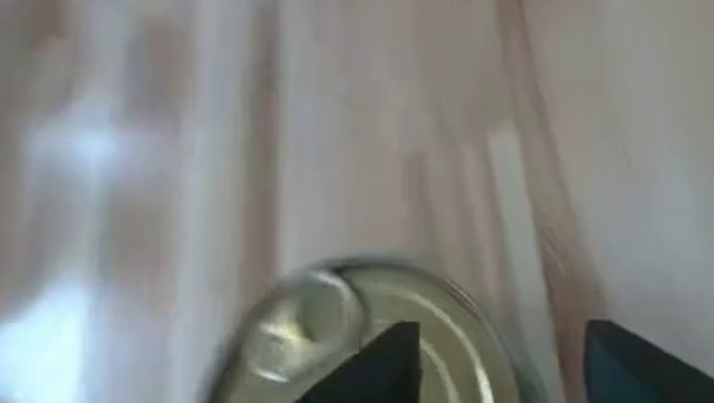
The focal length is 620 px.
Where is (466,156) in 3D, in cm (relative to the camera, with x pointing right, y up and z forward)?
(3.5, 1.4, 19.4)

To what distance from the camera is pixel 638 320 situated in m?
0.15

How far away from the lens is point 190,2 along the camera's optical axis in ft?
0.99

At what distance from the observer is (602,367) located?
8.9cm

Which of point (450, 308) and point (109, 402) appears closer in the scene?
point (450, 308)

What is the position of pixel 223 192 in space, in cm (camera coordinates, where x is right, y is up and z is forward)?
(-4.8, 0.3, 24.0)

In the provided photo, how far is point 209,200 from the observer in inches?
9.53

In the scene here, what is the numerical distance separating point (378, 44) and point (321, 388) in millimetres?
176

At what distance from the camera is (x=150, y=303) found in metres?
0.23

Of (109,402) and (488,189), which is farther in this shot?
(109,402)

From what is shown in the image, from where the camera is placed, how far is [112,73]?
309mm

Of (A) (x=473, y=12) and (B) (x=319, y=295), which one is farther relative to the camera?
(A) (x=473, y=12)

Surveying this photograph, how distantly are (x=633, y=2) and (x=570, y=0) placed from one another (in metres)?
0.02

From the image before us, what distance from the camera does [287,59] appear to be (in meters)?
0.25

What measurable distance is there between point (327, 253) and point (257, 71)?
3.67 inches

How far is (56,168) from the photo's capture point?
29.9 centimetres
